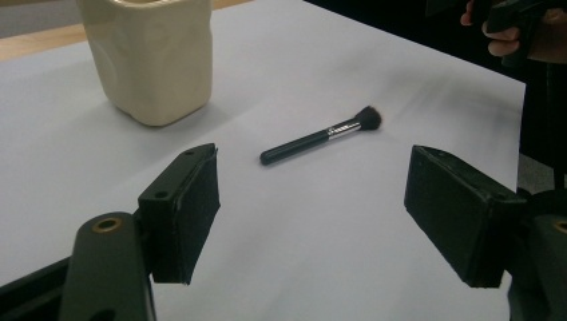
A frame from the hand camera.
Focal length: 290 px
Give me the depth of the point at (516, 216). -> 6.8 cm
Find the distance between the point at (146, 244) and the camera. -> 7.0 cm
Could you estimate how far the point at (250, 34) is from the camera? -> 45.3 cm
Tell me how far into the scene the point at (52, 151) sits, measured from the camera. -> 22.8 cm
